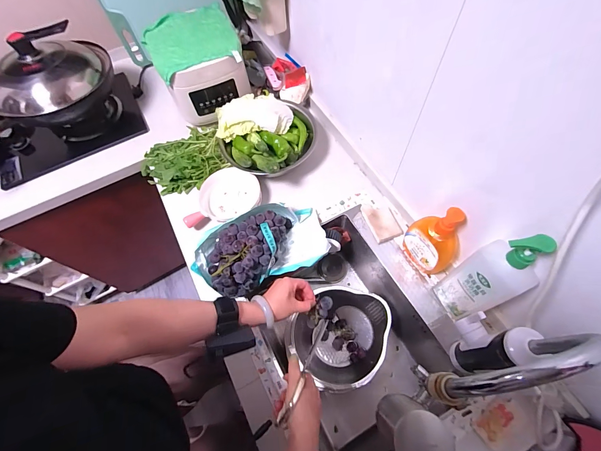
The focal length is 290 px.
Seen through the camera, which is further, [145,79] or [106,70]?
[145,79]

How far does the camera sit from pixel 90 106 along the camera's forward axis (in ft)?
2.55

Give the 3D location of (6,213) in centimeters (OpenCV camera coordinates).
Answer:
(-79.9, -3.2, 80.1)

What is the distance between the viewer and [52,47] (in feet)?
2.55

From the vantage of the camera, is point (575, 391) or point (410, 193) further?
point (410, 193)

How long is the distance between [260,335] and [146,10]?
1026 mm

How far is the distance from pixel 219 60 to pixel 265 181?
12.53 inches

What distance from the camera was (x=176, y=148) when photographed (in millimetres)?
843

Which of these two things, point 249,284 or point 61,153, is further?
point 61,153

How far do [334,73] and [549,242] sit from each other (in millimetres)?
631

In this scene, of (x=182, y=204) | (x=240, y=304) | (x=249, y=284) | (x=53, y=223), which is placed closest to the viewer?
(x=240, y=304)

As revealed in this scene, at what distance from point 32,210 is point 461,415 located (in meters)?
1.15

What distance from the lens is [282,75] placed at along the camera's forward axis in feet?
2.88

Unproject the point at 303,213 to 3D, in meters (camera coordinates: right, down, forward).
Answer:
(0.008, -0.029, 0.730)

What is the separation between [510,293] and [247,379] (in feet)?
1.62

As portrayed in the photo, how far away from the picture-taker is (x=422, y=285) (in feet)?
2.14

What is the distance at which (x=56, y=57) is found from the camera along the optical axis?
0.76m

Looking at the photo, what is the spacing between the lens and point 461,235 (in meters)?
0.61

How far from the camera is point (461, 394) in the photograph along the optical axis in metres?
0.29

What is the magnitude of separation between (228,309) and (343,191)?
44.5 cm

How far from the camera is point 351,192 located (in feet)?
2.52

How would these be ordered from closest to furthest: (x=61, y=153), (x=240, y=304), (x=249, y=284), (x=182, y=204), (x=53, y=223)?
(x=240, y=304)
(x=249, y=284)
(x=182, y=204)
(x=53, y=223)
(x=61, y=153)

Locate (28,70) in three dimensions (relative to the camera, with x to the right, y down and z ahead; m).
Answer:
(-0.657, -0.373, 0.711)
